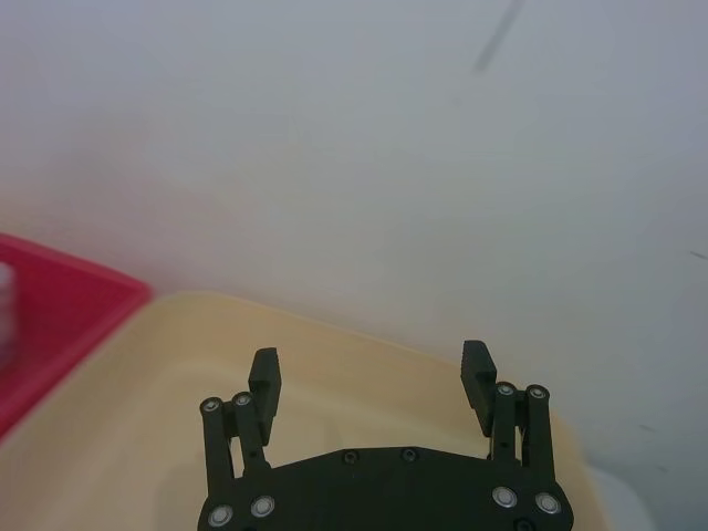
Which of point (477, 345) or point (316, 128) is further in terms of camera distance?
point (316, 128)

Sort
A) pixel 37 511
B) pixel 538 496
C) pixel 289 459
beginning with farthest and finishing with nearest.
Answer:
pixel 289 459 → pixel 37 511 → pixel 538 496

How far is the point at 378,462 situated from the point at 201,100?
327 millimetres

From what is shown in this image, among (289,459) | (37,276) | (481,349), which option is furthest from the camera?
(37,276)

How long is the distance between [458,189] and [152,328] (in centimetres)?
26.8

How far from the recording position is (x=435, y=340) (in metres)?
0.40

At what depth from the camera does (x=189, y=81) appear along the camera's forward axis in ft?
1.13

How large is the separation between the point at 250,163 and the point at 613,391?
0.38 m

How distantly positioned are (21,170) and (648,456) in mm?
668

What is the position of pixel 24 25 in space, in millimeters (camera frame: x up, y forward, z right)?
(194, 349, -267)

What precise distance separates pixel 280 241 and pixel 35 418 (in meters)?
0.22

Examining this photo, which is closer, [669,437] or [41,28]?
[41,28]

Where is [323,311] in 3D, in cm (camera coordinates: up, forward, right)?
(-4.4, 41.4, -3.1)

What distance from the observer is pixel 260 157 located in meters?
0.36

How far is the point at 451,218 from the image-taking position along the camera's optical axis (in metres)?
0.35

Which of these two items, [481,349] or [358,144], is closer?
[481,349]

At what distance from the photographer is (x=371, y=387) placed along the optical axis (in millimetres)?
384

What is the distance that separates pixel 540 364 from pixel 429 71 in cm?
27.0

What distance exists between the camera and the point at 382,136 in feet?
1.09

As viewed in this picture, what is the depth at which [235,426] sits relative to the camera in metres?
0.15

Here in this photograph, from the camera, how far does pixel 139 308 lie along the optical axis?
0.34 meters

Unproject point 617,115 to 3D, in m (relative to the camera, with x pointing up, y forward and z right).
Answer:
(0.102, 0.292, 0.177)

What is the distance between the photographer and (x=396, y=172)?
1.126 feet
